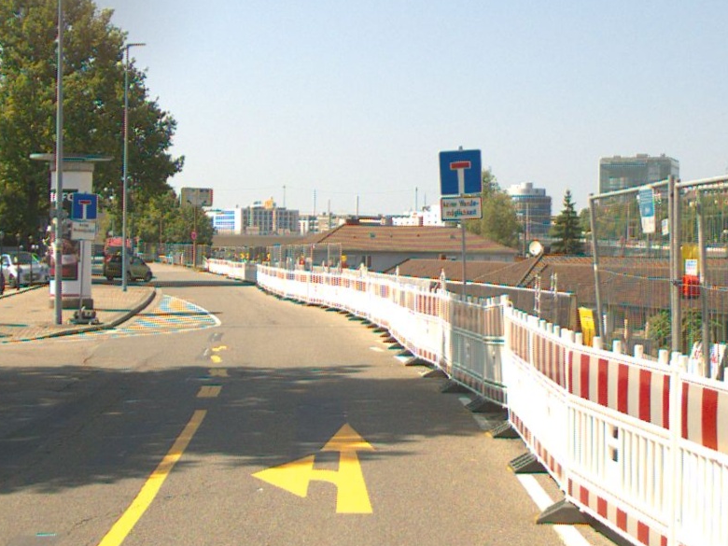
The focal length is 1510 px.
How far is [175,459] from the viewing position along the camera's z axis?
40.1ft

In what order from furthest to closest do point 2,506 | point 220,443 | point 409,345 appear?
point 409,345, point 220,443, point 2,506

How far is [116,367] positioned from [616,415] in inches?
591

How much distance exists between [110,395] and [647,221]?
8940 mm

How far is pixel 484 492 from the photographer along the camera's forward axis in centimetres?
1027

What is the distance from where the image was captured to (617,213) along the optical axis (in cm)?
1160

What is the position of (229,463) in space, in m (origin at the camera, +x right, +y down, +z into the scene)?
(-1.06, 1.42, 11.83)

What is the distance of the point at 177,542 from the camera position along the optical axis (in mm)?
8573

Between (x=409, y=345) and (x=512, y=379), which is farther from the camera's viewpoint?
(x=409, y=345)

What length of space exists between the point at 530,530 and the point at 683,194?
2.20 metres

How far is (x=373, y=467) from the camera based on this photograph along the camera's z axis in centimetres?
1160

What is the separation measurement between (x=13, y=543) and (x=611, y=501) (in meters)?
3.42

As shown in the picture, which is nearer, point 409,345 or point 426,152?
point 426,152

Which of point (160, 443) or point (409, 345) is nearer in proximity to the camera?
point (160, 443)

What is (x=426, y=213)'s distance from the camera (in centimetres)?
2108

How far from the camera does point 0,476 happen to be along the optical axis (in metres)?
11.6

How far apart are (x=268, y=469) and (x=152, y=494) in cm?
125

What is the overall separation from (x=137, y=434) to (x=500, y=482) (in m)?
4.34

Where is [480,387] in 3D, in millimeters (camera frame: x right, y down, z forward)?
(1245, 1176, 16184)

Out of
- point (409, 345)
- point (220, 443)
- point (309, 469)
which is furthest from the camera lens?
point (409, 345)

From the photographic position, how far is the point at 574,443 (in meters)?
9.31

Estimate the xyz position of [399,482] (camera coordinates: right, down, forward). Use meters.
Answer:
(0.25, 1.43, 10.83)

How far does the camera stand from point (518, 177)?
21.0 m
